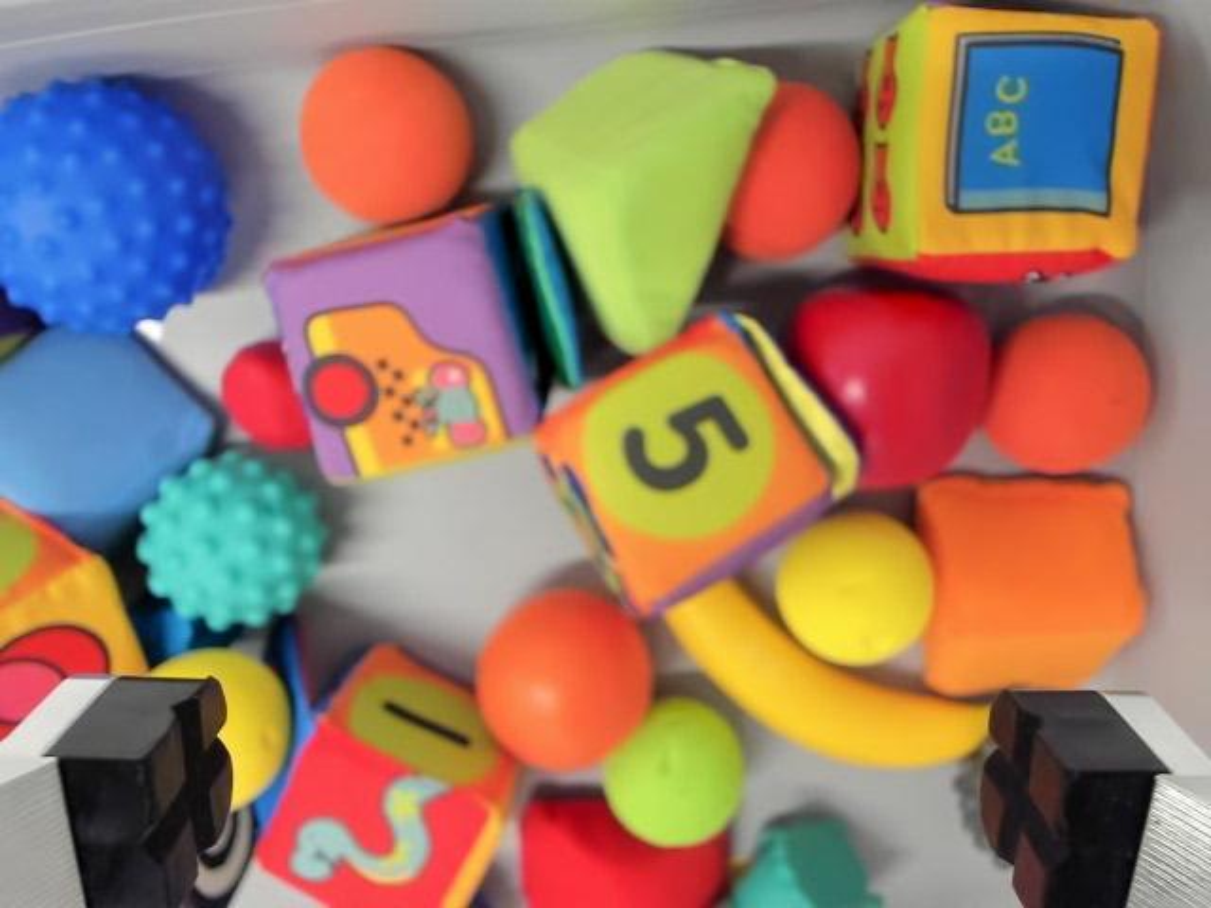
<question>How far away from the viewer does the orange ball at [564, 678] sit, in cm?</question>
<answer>Roughly 36.8 centimetres from the viewpoint.</answer>
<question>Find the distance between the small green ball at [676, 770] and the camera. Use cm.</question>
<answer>39.0 centimetres.</answer>
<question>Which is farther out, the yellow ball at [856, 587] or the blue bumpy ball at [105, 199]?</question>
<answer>My answer is the yellow ball.</answer>
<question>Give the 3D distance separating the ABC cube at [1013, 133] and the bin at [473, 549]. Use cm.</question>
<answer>roughly 26.3 centimetres</answer>
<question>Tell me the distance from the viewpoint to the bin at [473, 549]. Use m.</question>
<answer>Around 0.421 metres.</answer>
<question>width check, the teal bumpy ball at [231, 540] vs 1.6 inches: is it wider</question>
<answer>yes</answer>
